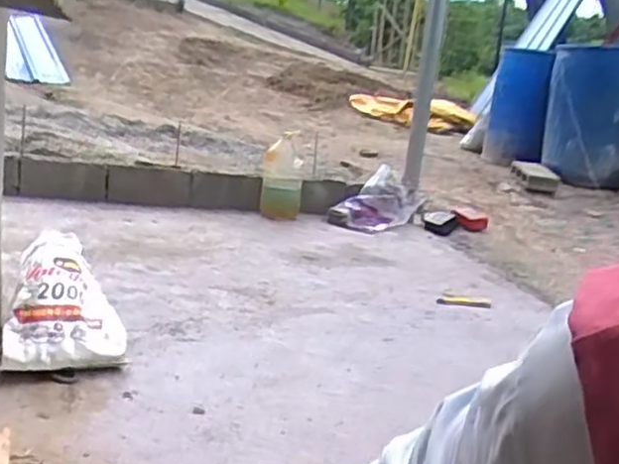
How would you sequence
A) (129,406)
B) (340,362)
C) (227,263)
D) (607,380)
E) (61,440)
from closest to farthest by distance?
(607,380) < (61,440) < (129,406) < (340,362) < (227,263)

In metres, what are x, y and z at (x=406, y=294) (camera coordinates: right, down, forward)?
(0.303, 0.198, 2.182)

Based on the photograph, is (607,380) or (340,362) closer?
(607,380)

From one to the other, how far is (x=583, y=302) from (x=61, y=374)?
1337 mm

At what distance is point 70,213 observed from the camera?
2.534 meters

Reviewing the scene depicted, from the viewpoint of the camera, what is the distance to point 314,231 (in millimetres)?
2812

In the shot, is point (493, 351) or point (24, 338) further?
point (493, 351)

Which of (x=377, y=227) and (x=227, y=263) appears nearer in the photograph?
(x=227, y=263)

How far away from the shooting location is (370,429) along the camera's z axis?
135.4 centimetres

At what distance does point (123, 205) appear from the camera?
2687mm

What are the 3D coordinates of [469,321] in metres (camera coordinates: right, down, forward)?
(0.471, 0.264, 2.054)

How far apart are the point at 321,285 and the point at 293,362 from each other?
614mm

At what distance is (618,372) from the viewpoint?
214 mm

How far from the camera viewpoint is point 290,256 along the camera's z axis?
2482 mm

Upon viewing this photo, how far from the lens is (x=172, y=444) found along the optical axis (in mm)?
1221

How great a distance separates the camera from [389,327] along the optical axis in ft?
6.254

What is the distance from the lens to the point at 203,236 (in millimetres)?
2597

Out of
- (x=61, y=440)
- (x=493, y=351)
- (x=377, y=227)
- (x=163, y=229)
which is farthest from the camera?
(x=377, y=227)

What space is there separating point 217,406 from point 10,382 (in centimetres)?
41.7

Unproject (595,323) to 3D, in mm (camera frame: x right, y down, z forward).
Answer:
(92, 29, 226)

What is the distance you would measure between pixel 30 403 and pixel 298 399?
53.2 cm

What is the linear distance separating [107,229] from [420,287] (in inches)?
44.41

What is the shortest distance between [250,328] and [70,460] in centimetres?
70.5
